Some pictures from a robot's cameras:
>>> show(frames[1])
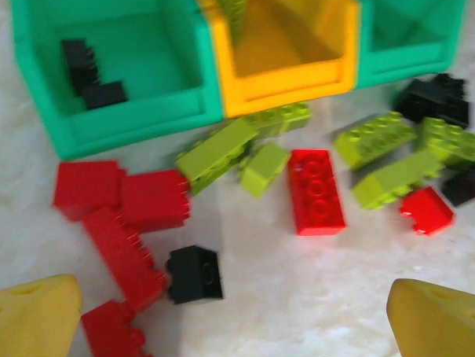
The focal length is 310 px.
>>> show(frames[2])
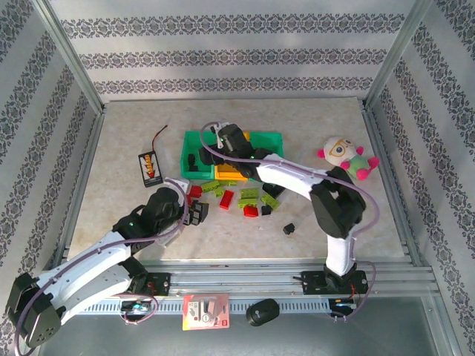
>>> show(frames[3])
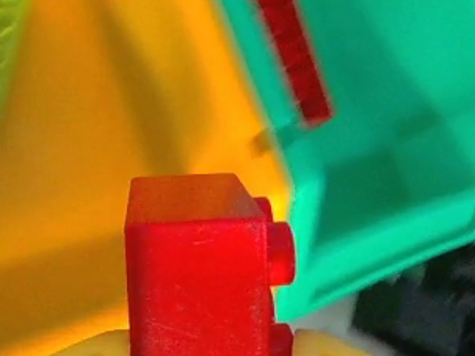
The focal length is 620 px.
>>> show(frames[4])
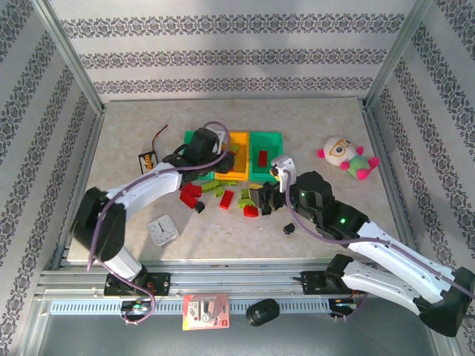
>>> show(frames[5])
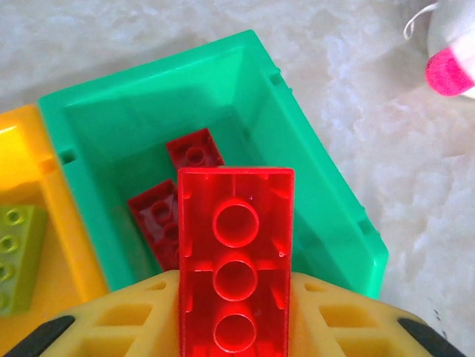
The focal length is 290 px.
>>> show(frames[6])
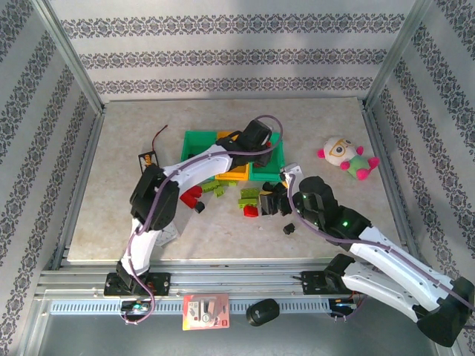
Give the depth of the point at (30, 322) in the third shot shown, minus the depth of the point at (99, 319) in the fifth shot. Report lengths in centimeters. 15.0
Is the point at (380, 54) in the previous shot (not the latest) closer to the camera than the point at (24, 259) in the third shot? Nope.
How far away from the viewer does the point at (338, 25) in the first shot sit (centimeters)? 25.6
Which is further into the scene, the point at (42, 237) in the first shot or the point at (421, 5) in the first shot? point at (421, 5) in the first shot
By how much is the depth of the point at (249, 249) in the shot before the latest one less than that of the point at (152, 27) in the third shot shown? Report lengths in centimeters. 13.2
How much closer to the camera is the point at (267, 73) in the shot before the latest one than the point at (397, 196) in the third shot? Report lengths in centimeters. 13.7
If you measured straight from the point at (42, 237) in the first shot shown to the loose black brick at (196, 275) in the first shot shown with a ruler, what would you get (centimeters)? 11.5
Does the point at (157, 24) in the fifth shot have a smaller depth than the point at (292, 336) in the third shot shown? Nope.
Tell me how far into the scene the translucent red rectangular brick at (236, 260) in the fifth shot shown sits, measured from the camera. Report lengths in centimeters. 7.9
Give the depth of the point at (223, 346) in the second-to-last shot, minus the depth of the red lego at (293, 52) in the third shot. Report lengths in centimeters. -18.9
